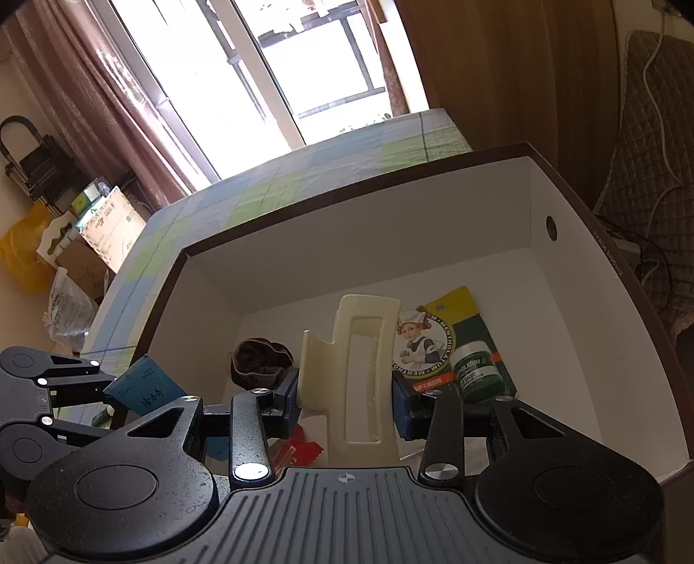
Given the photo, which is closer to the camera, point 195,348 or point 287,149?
point 195,348

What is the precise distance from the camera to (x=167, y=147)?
143.5 cm

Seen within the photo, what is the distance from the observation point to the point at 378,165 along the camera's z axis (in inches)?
19.35

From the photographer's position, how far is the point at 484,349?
222 millimetres

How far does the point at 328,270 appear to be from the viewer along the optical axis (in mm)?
326

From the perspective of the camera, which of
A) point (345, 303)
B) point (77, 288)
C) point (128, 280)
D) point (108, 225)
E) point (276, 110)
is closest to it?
point (345, 303)

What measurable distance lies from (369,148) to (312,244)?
0.342 meters

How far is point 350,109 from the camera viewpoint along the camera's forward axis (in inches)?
103.08

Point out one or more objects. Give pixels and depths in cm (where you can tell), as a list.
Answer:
- Mentholatum card [472, 369]: 21.5 cm
- cream hair clip [364, 355]

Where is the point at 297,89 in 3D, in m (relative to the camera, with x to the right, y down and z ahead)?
(-0.446, -1.954, 2.521)

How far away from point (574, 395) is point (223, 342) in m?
0.339

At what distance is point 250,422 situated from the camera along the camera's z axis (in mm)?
78

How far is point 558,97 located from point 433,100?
0.978ft

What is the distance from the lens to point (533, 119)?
55.4 cm

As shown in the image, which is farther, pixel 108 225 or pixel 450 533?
pixel 108 225

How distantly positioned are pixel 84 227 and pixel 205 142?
3.461ft

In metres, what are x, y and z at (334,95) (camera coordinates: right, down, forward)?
(-0.104, -1.928, 2.613)

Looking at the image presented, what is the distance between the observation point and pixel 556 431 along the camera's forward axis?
65mm
